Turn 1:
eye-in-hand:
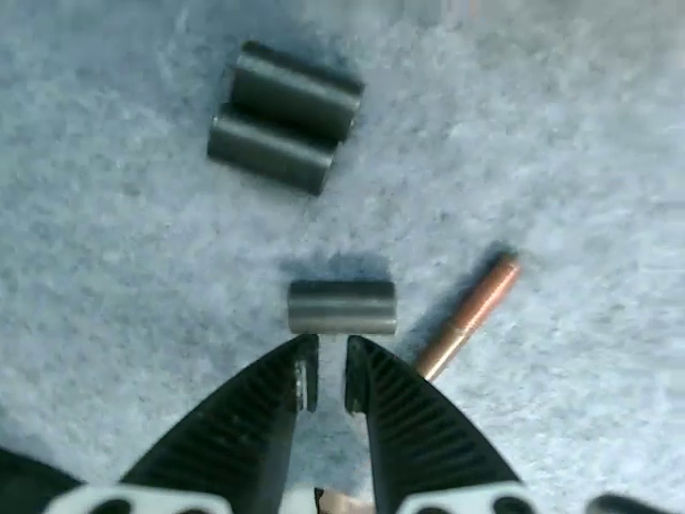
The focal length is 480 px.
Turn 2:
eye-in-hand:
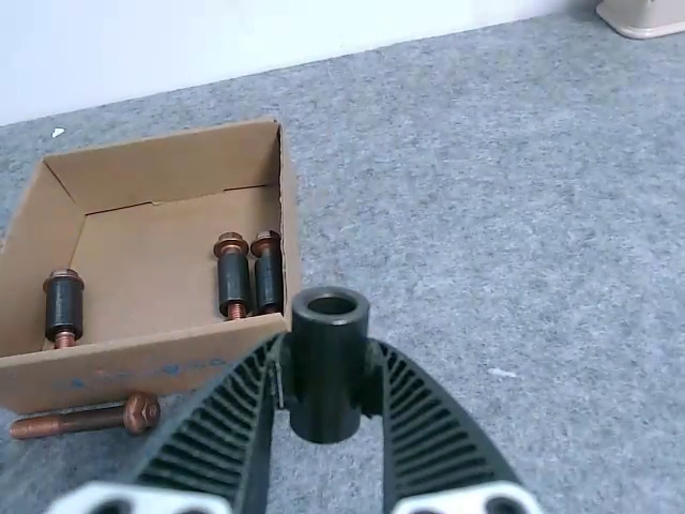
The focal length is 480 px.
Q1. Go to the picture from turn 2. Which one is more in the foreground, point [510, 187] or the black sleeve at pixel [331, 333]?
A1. the black sleeve at pixel [331, 333]

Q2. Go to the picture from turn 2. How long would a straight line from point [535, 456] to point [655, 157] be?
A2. 21.8 centimetres

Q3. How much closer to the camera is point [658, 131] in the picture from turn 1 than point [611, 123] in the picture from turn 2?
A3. 19.9 centimetres

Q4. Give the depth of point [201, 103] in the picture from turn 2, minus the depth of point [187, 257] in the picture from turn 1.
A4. 26.1 centimetres

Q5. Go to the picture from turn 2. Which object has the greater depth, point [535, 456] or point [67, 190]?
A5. point [67, 190]

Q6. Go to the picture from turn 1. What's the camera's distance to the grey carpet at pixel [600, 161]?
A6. 14.8 centimetres

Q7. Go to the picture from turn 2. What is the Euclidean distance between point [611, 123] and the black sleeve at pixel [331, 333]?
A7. 32.6 centimetres

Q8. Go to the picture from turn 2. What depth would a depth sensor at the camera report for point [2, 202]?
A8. 36.7 centimetres

